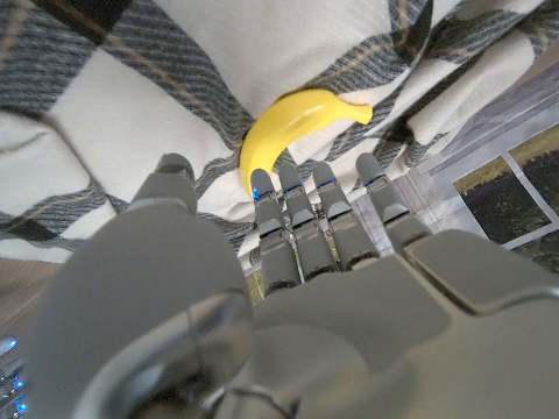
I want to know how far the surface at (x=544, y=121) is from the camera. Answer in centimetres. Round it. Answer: 39 centimetres
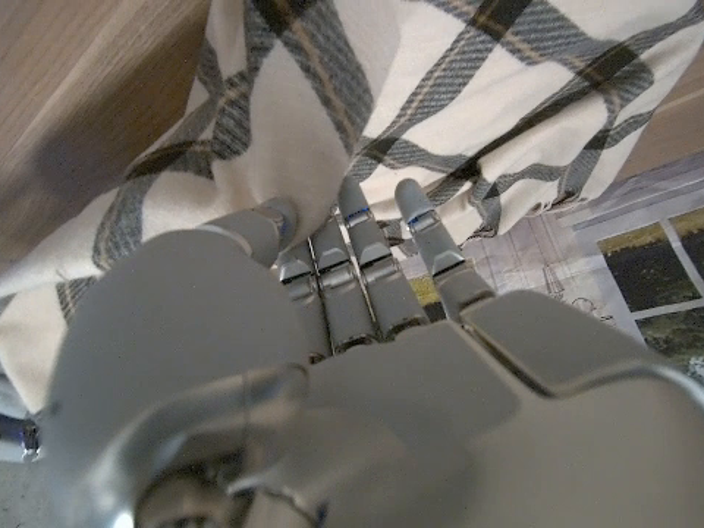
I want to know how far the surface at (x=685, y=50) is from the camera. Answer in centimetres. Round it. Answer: 34 centimetres
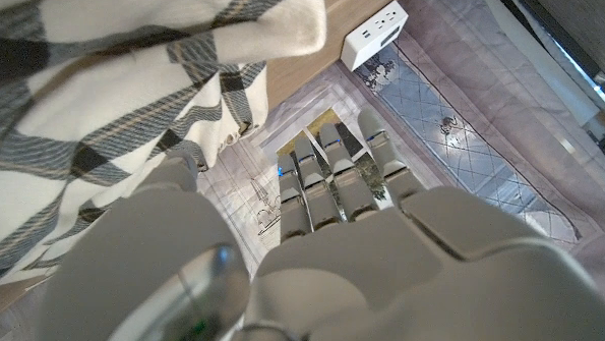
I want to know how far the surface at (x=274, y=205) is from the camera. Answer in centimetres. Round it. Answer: 51 centimetres
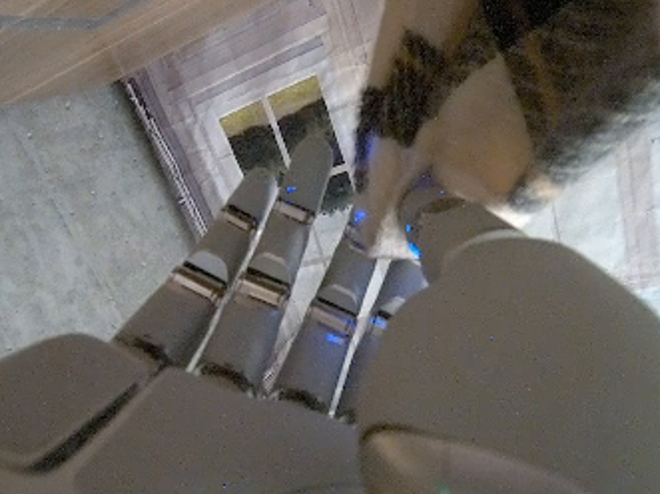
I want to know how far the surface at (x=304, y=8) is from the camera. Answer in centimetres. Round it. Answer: 63 centimetres
